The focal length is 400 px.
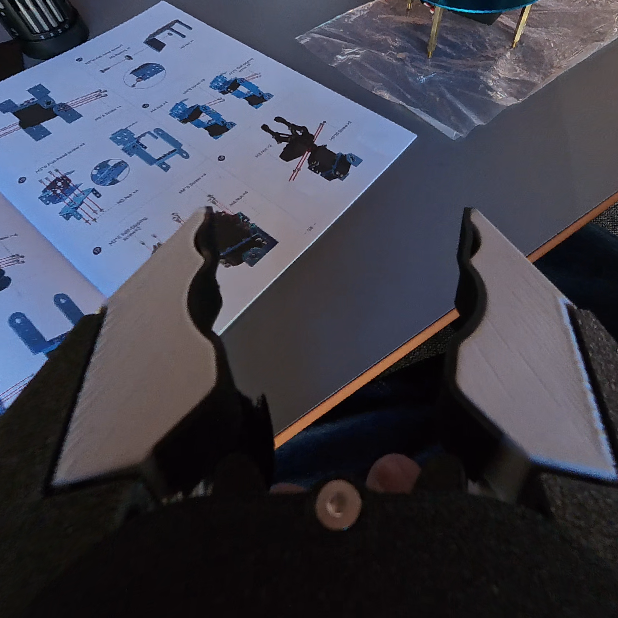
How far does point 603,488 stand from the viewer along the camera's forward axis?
59 mm

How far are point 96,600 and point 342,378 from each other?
16.2 cm

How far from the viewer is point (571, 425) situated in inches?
2.57

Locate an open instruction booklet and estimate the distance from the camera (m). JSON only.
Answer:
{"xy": [176, 129], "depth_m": 0.282}

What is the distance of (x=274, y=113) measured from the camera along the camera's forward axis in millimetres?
281

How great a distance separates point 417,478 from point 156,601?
0.034 meters

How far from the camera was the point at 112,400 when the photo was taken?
76 mm

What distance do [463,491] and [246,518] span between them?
0.029 metres

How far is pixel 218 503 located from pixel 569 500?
1.88 inches

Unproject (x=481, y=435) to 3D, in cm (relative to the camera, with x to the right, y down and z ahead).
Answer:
(3.0, 2.1, 7.0)

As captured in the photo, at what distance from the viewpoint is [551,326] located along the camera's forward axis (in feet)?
0.267

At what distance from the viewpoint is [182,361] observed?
0.081m

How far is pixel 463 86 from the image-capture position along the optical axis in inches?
10.70

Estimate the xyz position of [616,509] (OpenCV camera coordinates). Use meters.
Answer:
(0.043, 0.027, 0.057)

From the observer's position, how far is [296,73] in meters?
0.295
